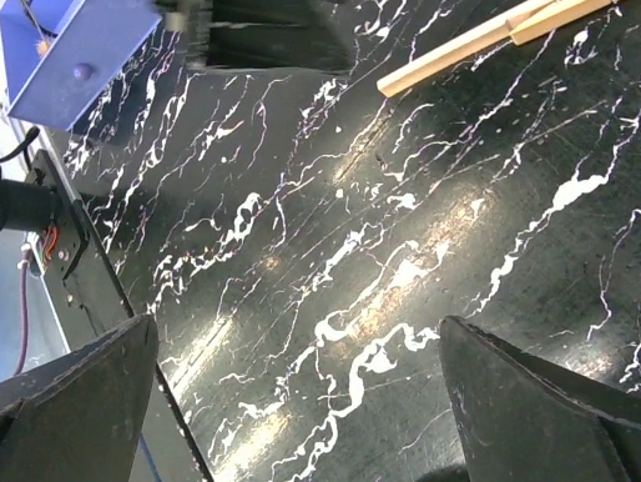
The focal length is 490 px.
From this vantage point, how far off is point column 455, row 101?
[A] 9.5 centimetres [B] 31.5 centimetres [C] 57.2 centimetres [D] 17.3 centimetres
=> [B]
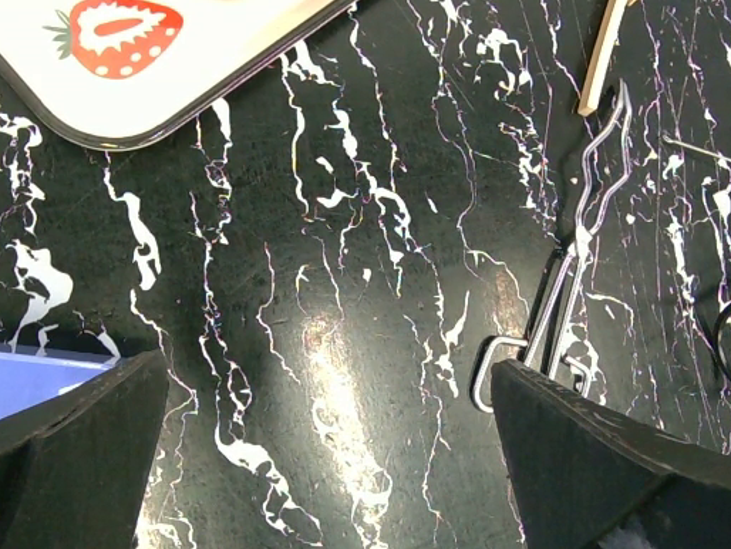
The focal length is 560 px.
From this vantage point, how far off is point column 443, row 50?
[A] 35.1 centimetres [B] 16.9 centimetres
=> [A]
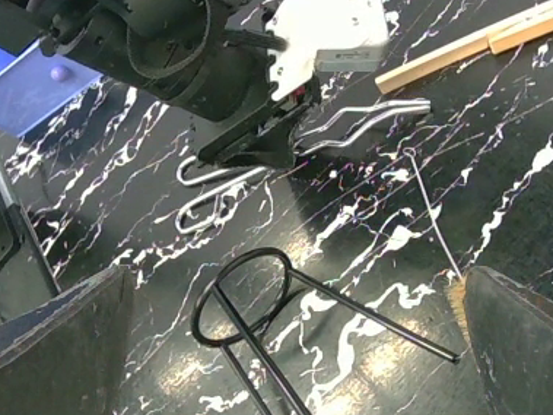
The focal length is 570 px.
From this vantage point, how far off is point column 384, row 199?
[A] 158.6 centimetres [B] 40.6 centimetres [C] 64.0 centimetres [D] 100.7 centimetres
=> [B]
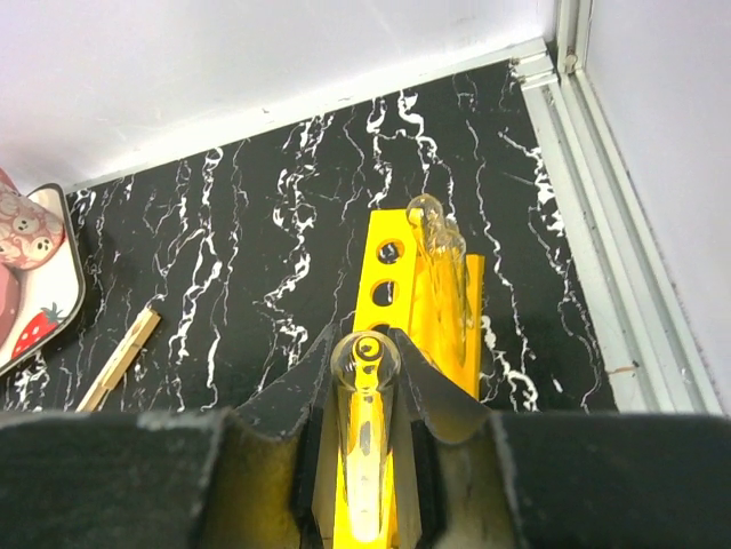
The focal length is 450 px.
From this vantage point, how far off is point column 514, row 339?
[A] 13.6 centimetres [B] 8.3 centimetres [C] 22.1 centimetres [D] 36.0 centimetres
=> [D]
